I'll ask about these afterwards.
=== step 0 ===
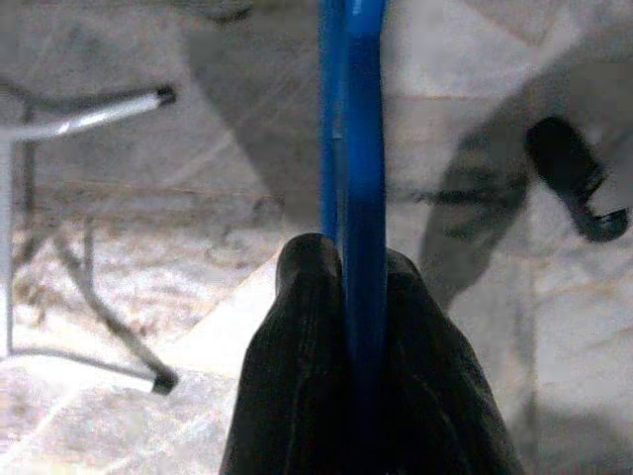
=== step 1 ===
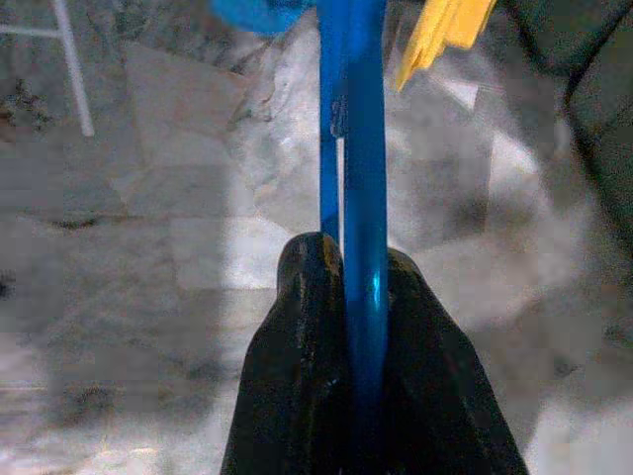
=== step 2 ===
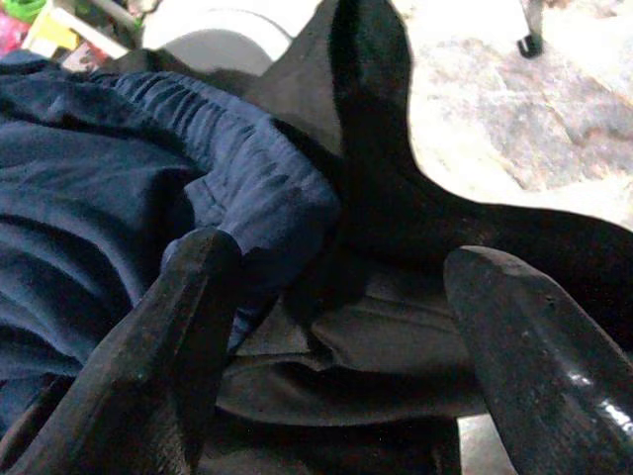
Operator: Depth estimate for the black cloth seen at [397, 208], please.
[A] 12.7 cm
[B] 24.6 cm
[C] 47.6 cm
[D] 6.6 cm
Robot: A
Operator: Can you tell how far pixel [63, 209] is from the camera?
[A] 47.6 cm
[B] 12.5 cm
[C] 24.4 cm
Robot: B
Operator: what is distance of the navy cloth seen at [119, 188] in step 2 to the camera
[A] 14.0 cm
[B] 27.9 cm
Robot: A
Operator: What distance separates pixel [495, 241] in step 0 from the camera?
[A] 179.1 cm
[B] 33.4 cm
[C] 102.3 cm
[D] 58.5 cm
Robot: D
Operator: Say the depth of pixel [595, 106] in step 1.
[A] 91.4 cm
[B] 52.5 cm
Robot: A
